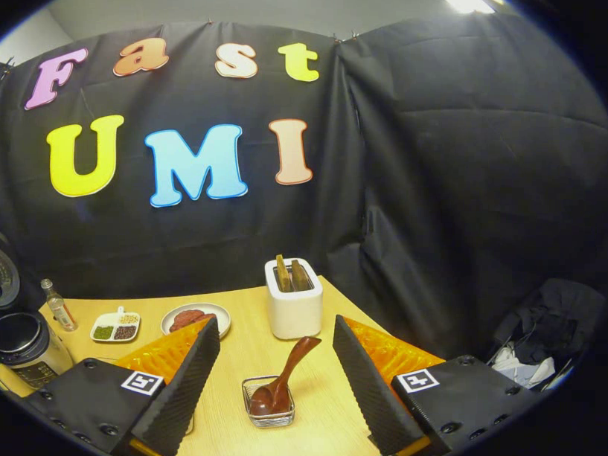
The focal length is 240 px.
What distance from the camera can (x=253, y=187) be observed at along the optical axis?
2.978 feet

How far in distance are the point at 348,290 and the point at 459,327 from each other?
0.570 meters

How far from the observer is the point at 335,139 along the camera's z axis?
1.034 meters

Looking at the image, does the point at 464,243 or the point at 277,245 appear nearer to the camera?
the point at 464,243

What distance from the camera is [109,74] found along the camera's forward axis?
493mm

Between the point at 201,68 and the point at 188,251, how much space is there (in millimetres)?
841

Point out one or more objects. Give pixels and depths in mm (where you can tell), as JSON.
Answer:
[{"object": "white toaster", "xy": [292, 306], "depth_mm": 516}, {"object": "wooden table", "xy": [319, 426]}, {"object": "wooden spoon", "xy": [280, 381], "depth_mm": 306}, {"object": "rice cooker", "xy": [21, 348]}, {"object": "small bottle", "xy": [58, 304]}, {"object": "small clear square dish", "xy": [268, 414]}]

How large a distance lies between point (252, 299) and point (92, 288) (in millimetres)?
676

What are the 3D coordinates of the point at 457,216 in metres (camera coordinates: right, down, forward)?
(0.575, -0.042, 0.758)

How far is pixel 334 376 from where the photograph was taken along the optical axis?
0.417m

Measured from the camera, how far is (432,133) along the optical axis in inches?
30.05

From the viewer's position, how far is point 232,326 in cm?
59.8

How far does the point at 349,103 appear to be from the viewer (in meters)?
1.025

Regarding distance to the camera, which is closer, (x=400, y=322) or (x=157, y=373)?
(x=157, y=373)

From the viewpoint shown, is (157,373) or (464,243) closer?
(157,373)

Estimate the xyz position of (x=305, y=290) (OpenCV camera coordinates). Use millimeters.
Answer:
(6, 164, 540)

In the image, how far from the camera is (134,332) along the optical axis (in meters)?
0.489

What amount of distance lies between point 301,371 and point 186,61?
122.5cm
